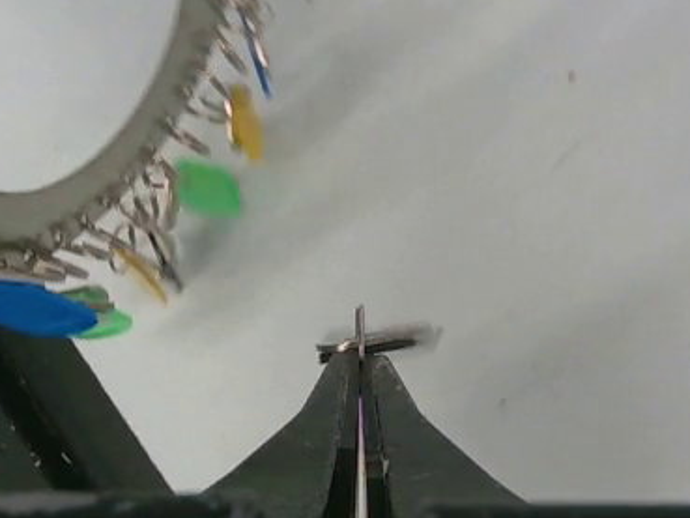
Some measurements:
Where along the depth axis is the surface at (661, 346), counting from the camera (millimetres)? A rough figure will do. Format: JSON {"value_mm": 312}
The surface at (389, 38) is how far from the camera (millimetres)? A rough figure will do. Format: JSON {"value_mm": 355}
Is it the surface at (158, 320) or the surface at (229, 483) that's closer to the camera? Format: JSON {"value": "surface at (229, 483)"}
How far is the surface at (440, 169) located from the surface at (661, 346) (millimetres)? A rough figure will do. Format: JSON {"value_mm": 126}
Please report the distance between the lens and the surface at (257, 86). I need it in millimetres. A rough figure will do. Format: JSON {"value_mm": 357}
